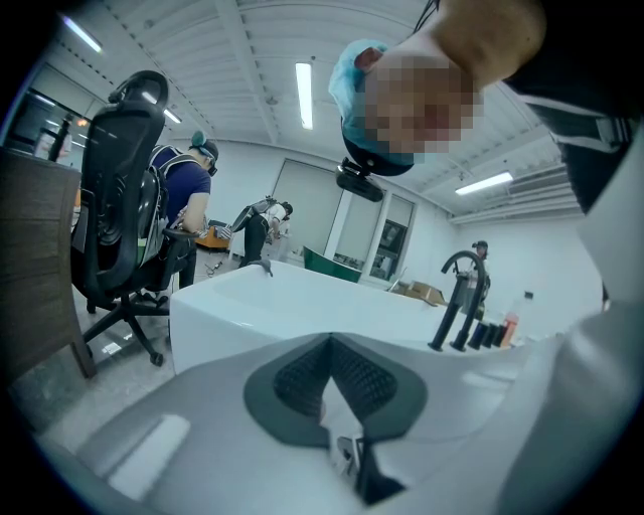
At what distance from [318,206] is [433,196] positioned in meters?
2.77

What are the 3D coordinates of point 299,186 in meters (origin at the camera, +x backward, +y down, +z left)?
(-3.117, -1.563, 0.579)

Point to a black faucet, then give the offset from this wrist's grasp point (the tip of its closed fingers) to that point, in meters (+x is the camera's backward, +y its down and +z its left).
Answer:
(456, 296), offset (-0.168, 0.036, -0.291)

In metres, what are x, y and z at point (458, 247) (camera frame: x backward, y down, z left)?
(-3.219, -0.251, -3.475)

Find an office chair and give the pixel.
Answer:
[121, 200]

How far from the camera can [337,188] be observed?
3.20 meters

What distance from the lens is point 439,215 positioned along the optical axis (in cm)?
327.5

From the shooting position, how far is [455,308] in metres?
0.28

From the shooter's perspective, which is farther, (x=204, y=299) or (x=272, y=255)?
(x=272, y=255)

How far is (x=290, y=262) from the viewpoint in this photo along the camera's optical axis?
3121 millimetres

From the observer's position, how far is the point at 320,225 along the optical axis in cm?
322.0

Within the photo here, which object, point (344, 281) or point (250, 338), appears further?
point (344, 281)

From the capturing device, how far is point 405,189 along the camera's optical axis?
3.26 m

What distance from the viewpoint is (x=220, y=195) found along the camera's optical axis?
114.27 inches

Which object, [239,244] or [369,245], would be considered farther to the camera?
[369,245]

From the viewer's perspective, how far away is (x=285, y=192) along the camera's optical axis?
3.09 metres

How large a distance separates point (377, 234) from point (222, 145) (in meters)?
4.37

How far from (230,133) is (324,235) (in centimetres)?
342.0

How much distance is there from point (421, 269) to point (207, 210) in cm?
522.1
